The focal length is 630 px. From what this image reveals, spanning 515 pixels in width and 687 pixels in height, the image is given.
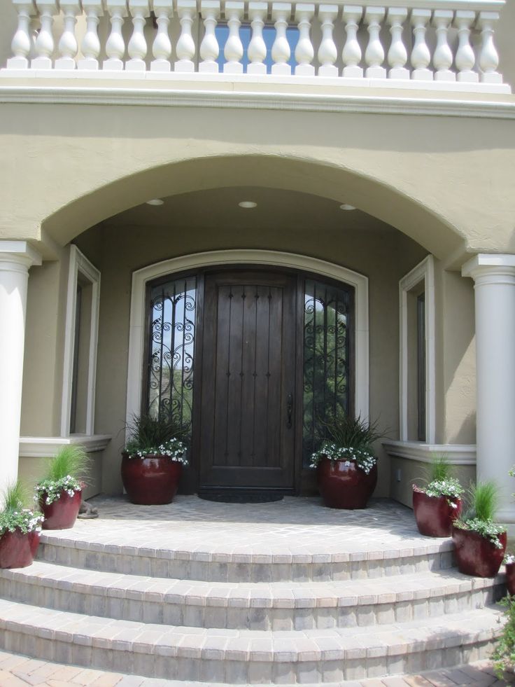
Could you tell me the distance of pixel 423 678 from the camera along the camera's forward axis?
3.56 m

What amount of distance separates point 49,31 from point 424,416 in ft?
16.4

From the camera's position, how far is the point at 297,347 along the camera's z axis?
724 cm

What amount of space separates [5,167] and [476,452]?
4485 mm

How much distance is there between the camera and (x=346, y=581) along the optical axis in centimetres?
411

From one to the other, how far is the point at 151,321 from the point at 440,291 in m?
3.30

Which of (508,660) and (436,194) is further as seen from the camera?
(436,194)

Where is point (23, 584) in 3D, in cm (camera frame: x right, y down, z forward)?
(-157, 162, 421)

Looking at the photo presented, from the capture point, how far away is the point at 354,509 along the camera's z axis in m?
6.07

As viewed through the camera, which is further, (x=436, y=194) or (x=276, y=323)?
(x=276, y=323)

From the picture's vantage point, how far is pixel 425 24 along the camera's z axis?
5402mm

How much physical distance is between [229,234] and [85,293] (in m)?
1.75

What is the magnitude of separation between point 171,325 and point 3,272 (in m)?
2.52

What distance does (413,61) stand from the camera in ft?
17.4

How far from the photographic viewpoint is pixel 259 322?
7.32 meters

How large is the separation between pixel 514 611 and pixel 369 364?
12.4ft

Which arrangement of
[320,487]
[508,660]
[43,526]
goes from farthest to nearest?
1. [320,487]
2. [43,526]
3. [508,660]

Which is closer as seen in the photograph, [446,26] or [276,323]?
[446,26]

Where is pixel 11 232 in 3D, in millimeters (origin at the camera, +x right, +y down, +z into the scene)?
(-1946, -875, 4953)

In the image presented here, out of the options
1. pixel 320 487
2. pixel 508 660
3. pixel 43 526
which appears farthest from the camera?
pixel 320 487

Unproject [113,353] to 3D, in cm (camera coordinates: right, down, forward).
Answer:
(-162, 11, 700)

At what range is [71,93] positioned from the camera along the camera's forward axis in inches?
198

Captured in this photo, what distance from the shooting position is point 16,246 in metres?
4.96
